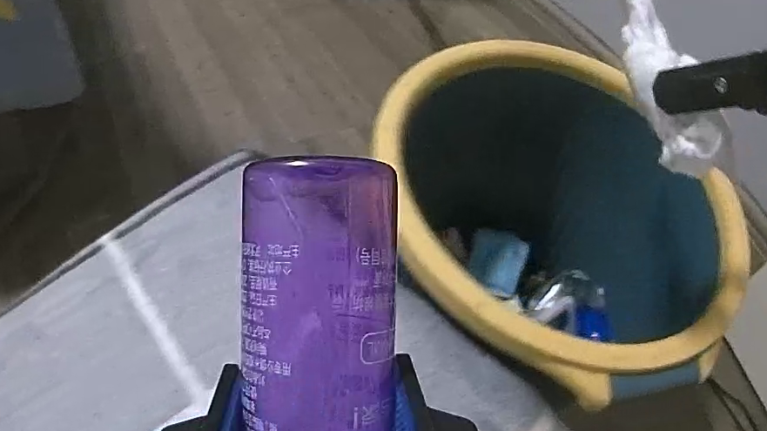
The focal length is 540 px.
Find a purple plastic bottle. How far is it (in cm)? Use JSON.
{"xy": [317, 357], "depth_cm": 9.7}
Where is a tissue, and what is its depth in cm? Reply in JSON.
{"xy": [643, 42], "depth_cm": 19.3}
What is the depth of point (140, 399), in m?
0.248
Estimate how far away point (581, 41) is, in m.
0.735
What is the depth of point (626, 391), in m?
0.223
